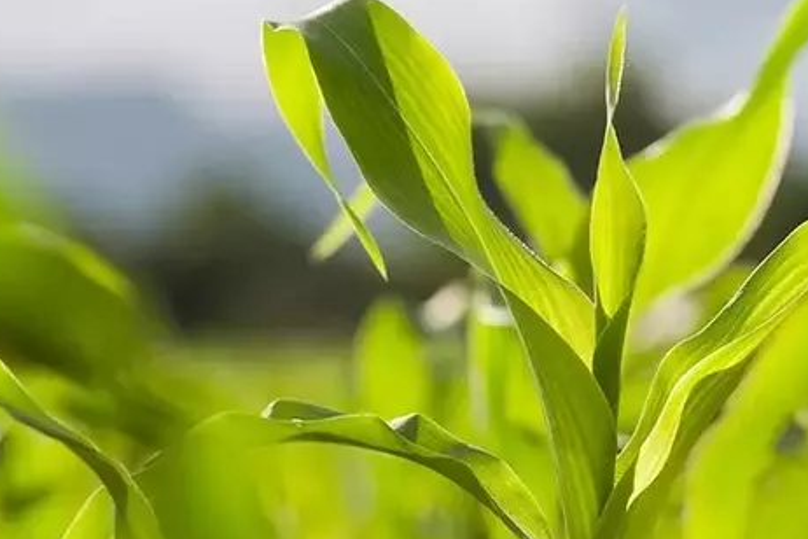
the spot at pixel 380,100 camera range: 34.7 in
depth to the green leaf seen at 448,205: 35.2 in
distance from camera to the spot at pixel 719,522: 31.2 in
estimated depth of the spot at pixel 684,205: 40.9 in
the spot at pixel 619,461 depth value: 36.1 in
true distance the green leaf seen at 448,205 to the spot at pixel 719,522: 7.2 in
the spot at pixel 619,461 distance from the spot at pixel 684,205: 6.6 in
